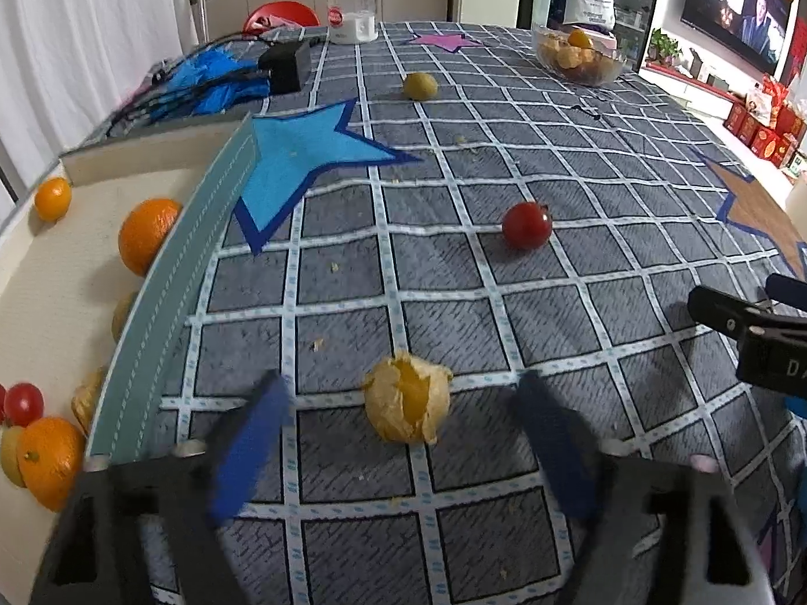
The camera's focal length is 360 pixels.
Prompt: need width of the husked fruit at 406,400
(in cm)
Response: Approx. 2.5 cm.

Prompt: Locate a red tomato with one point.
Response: 526,226

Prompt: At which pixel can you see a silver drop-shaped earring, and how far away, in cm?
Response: Silver drop-shaped earring not visible.

